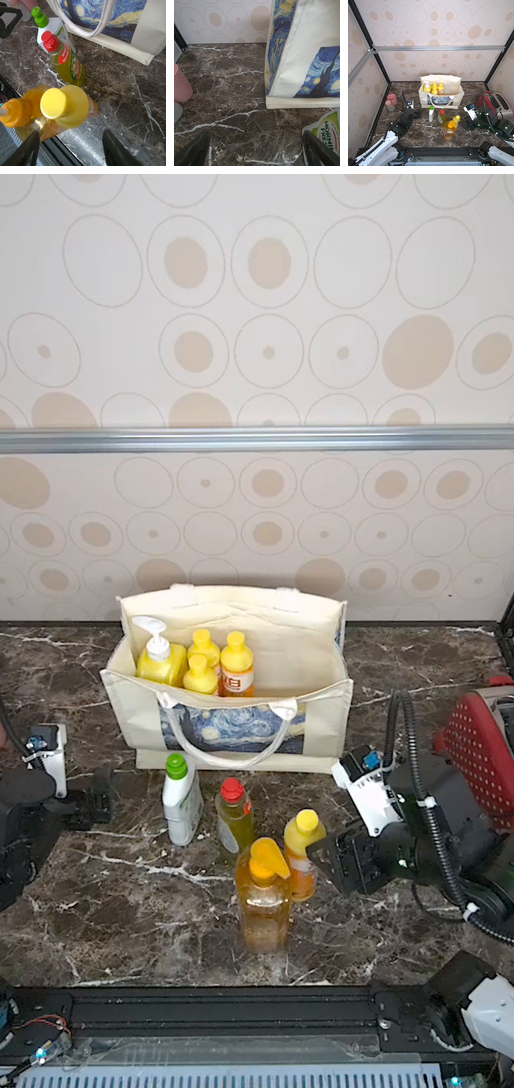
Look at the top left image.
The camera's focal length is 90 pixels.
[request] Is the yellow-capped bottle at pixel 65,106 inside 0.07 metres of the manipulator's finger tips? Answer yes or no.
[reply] Yes.
